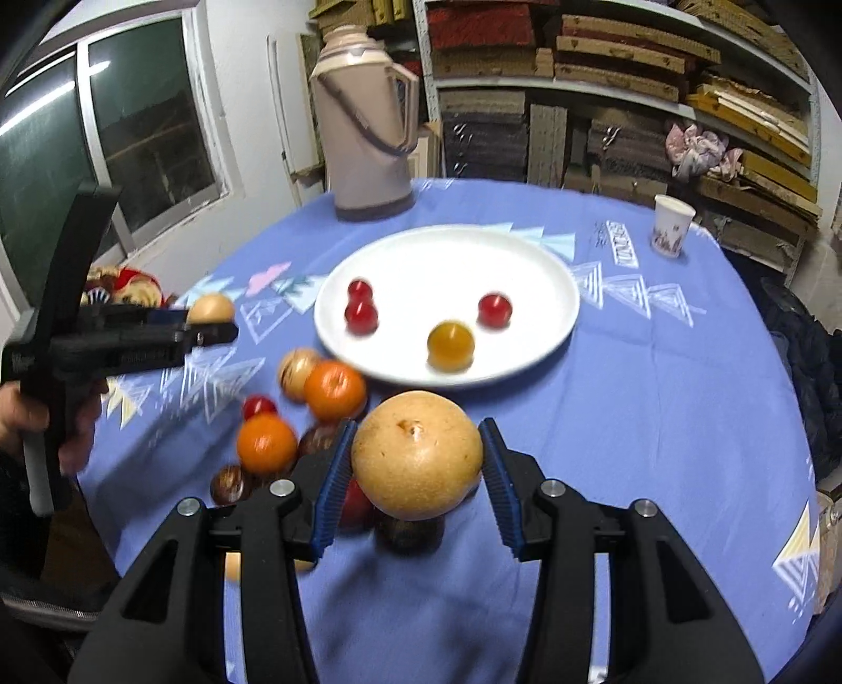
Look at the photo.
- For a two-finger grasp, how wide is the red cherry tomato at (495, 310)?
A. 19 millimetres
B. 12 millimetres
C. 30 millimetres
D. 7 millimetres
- C. 30 millimetres
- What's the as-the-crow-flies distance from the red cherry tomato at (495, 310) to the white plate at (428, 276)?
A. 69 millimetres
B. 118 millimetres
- B. 118 millimetres
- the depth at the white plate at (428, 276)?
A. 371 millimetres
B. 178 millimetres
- A. 371 millimetres
